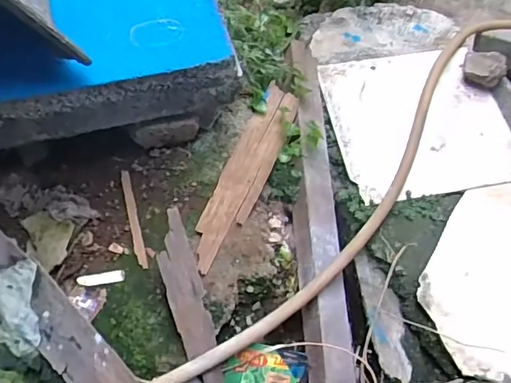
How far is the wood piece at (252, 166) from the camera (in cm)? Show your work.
Opposite edges: (290, 93), (200, 272)
Real span ≈ 30.3 cm
Span in the image = √((290 - 200)² + (272 - 93)²) = 200 px
Focal length ≈ 490 px
Distance = focal length · real span / span in the image = 490 · 30.3 / 200 = 74.2 cm
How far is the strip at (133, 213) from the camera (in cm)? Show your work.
Opposite edges: (123, 170), (143, 268)
Real span ≈ 14.4 cm
Span in the image = √((143 - 123)² + (268 - 170)²) = 100 px
Distance = focal length · real span / span in the image = 490 · 14.4 / 100 = 70.6 cm
